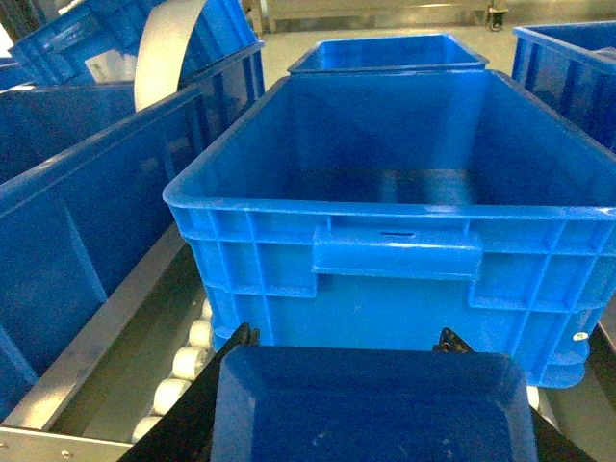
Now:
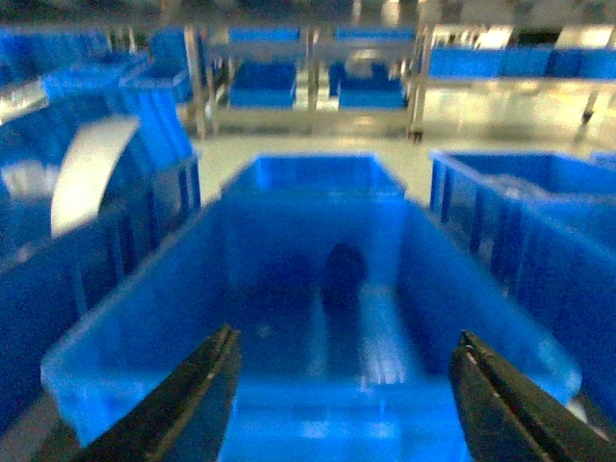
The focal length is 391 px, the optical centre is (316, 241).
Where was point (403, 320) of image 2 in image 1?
[475, 198]
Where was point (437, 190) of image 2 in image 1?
[519, 73]
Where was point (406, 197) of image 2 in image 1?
[487, 68]
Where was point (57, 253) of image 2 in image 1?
[148, 125]
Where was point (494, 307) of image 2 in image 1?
[584, 154]
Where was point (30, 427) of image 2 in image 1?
[147, 270]
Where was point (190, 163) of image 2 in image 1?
[253, 49]
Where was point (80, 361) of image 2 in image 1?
[190, 193]
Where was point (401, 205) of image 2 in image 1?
[482, 75]
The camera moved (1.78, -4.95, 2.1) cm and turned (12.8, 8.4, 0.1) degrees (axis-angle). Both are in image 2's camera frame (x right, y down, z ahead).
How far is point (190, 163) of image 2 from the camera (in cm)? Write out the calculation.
Match in image 1: (253, 49)
Lens distortion: small
With the camera's turn undone = (253, 49) rotated by (-12.8, -8.4, -0.1) degrees = (199, 144)
Parallax in y = 144 − 163 = -19 px
Pixels from centre = 144 − 241 = -97 px
Depth = (focal length × move down − pixels from centre × move ahead) ÷ parallax = (391 × (-4.95) − (-97) × 2.1) ÷ (-19) = (-1935.45 − (-203.7)) ÷ (-19) = -1731.75 ÷ (-19) = 91.1 cm
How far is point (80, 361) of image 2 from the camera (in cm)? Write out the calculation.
Match in image 1: (190, 193)
Lens distortion: small
With the camera's turn undone = (190, 193) rotated by (-12.8, -8.4, -0.1) degrees = (123, 281)
Parallax in y = 281 − 361 = -80 px
Pixels from centre = 281 − 241 = 40 px
Depth = (focal length × move down − pixels from centre × move ahead) ÷ parallax = (391 × (-4.95) − 40 × 2.1) ÷ (-80) = (-1935.45 − 84) ÷ (-80) = -2019.45 ÷ (-80) = 25.2 cm
